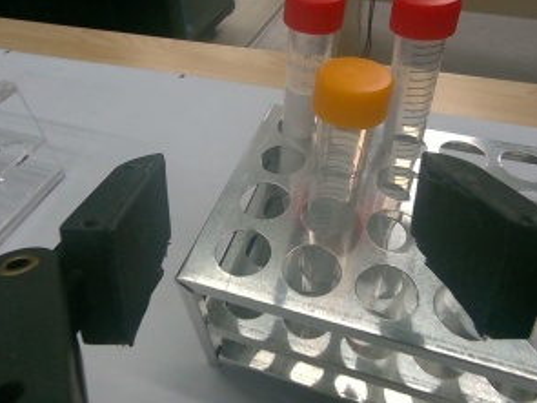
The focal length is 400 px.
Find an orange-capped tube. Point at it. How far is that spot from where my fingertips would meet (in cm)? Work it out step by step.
Where the fingertips would meet: at (295, 207), depth ≈ 11.2 cm
Orange-capped tube: at (354, 81), depth ≈ 10.3 cm
Ahead = object depth − fingertip depth = 10.3 − 11.2 = -0.9 cm
Right of the fingertips ≈ 1.5 cm
Down from the fingertips ≈ -3.3 cm
Straight-line distance = √(ahead² + right² + down²) = √((-0.9)² + 1.5² + (-3.3)²) = 3.7 cm
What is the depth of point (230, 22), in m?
2.055
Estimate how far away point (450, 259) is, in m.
0.086
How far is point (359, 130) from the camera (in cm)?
10.6
